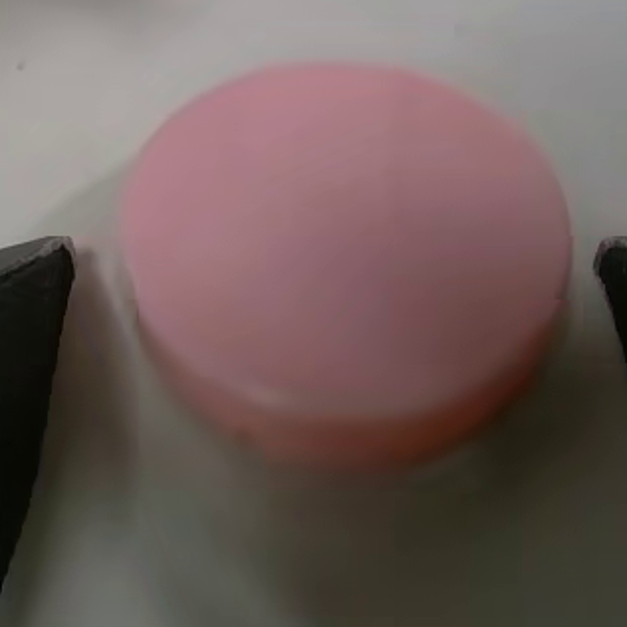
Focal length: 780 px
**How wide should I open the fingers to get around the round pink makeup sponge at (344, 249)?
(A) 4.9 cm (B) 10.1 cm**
A

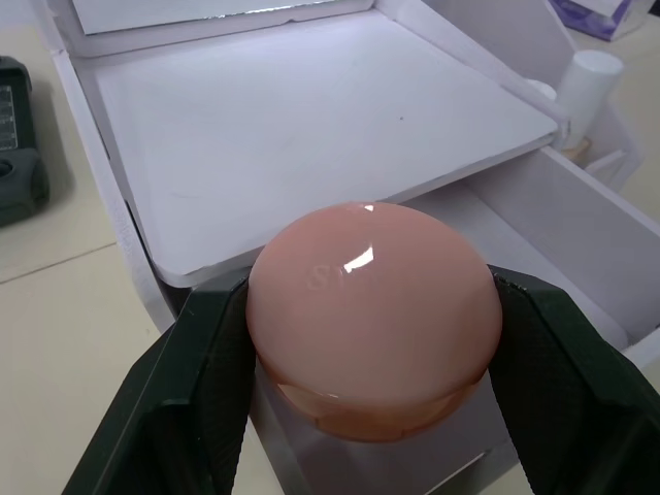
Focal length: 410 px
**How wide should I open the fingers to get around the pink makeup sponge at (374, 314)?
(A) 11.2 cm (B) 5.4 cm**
B

